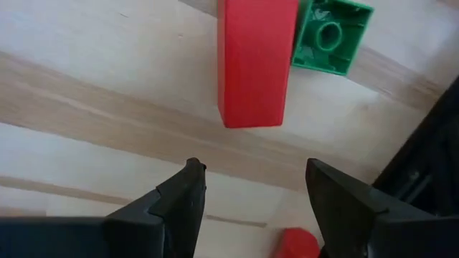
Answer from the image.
left or right of the jaws: the green block located at (331, 29) Right.
Tell me how much farther the gripper must advance to line up with the green block located at (331, 29). Approximately 0.038 meters.
